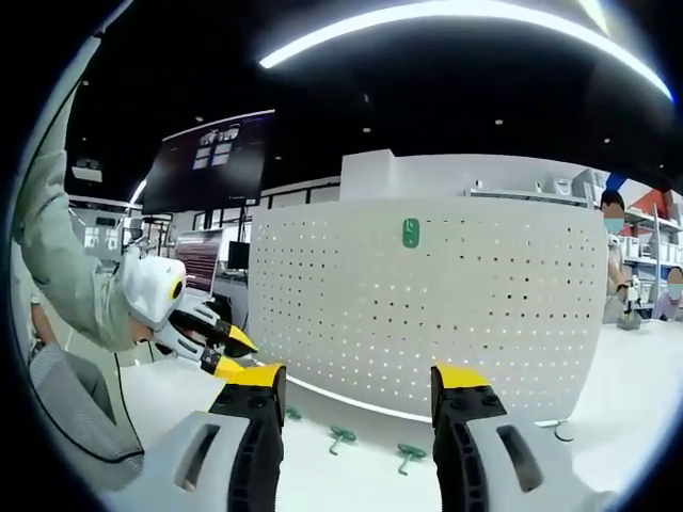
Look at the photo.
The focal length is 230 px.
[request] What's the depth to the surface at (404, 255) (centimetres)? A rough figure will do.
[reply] It's about 33 centimetres away.
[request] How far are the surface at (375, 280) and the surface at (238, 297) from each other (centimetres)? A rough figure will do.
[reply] That's roughly 241 centimetres.
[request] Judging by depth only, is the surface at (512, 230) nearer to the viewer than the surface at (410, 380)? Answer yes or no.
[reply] yes
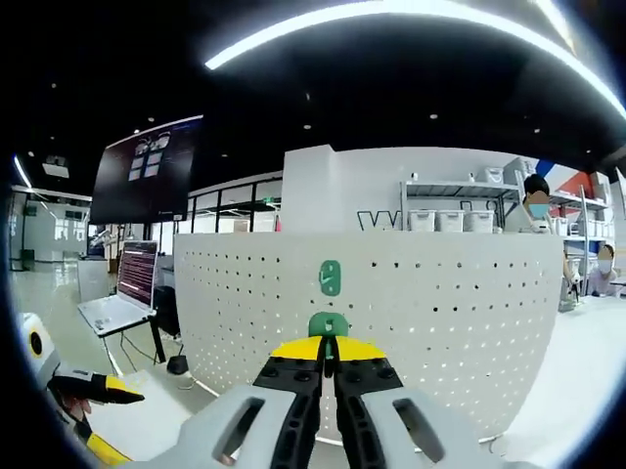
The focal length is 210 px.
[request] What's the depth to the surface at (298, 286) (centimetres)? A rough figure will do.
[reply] It's about 27 centimetres away.
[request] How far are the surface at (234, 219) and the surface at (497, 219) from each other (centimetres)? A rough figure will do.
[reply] That's roughly 480 centimetres.
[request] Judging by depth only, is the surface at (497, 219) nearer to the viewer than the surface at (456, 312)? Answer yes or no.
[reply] no
